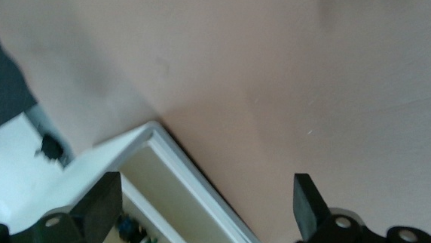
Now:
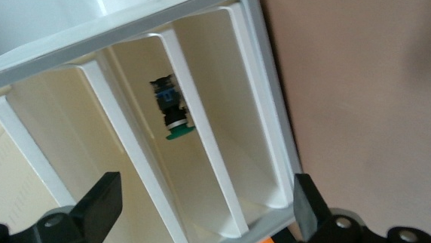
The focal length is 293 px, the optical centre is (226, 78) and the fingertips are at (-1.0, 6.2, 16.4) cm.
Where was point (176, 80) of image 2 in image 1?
[132, 206]
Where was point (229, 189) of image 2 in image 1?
out of view
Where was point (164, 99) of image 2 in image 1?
[125, 230]
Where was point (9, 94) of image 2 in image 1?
out of view
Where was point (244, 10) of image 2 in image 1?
[159, 139]
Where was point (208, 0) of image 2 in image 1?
[135, 144]
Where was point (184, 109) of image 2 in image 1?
[144, 229]
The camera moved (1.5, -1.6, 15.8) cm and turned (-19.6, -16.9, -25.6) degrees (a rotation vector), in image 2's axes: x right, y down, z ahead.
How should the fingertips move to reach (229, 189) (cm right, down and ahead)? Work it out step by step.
In image 1: out of view, so can't triangulate
Depth ~ 30.9 cm
Right of the camera = (x - centre x) * depth / focal length = (229 - 226) * 30.9 / 293 = 0.3 cm
Down from the camera = (y - centre y) * depth / focal length = (189 - 78) * 30.9 / 293 = 11.7 cm
From the fingertips = (right, down, depth) - fingertips = (0.3, 11.7, 30.9) - (-1.0, 6.2, 16.4) = (1.3, 5.5, 14.5) cm
Is that point where the fingertips would close? no
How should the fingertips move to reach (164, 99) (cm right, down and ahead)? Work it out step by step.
In image 1: (125, 230)
Lens distortion: small
Corrected for the turn = (125, 230) rotated by (19.6, 16.9, 25.6) degrees = (191, 84)
Shift in x = 191 - 164 = 27 px
Pixels from centre = 191 - 226 = -35 px
Depth = (focal length * move right - pixels from centre * move ahead) / shift = (293 * 1.5 - (-35) * 15.8) / 27 = (439.5 - (-553)) / 27 = 992.5 / 27 = 36.8 cm
Right of the camera = (x - centre x) * depth / focal length = (164 - 226) * 36.8 / 293 = -7.8 cm
Down from the camera = (y - centre y) * depth / focal length = (99 - 78) * 36.8 / 293 = 2.6 cm
From the fingertips = (right, down, depth) - fingertips = (-7.8, 2.6, 36.8) - (-1.0, 6.2, 16.4) = (-6.8, -3.6, 20.4) cm
Is that point where the fingertips would close? no
